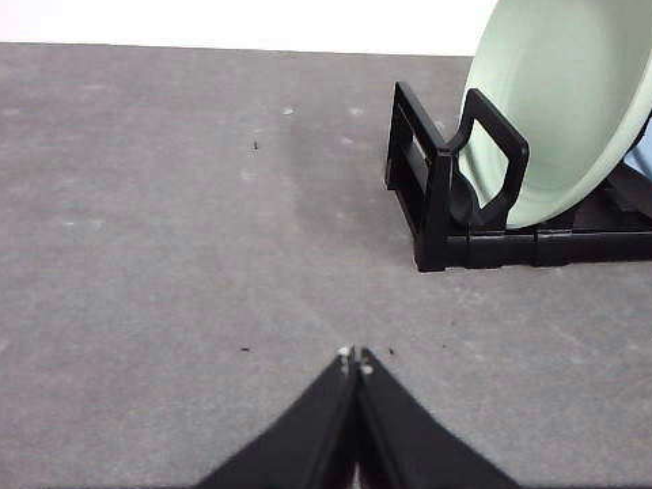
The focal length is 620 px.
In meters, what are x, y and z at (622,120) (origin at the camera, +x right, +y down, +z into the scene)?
(0.143, -0.060, 0.293)

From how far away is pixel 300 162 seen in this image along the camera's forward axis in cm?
49.0

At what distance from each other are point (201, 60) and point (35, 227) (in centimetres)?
36.5

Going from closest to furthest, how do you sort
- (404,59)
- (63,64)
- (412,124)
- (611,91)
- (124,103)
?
(611,91) < (412,124) < (124,103) < (63,64) < (404,59)

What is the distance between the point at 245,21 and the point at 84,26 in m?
0.182

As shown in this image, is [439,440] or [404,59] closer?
[439,440]

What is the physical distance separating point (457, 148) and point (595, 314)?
0.153m

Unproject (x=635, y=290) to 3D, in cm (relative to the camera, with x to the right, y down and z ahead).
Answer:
(18.5, 2.7, 36.2)

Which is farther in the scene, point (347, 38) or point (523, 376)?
point (347, 38)

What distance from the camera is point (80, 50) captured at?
27.83 inches

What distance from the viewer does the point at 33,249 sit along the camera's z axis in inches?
14.64

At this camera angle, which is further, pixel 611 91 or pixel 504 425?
pixel 611 91

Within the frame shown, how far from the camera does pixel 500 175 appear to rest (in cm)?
42.7

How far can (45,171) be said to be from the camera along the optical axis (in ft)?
1.494

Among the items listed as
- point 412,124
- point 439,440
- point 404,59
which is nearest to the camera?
point 439,440

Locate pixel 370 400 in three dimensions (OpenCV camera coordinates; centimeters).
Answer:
(0.8, 2.7, 10.5)

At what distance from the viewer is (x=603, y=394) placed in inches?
11.38

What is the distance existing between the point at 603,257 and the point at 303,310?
0.651ft

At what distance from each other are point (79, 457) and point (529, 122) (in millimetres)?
334

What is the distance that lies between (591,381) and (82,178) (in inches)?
14.08

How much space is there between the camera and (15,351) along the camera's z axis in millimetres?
301

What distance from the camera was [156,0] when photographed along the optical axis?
71.8 centimetres

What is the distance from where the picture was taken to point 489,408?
28.1cm
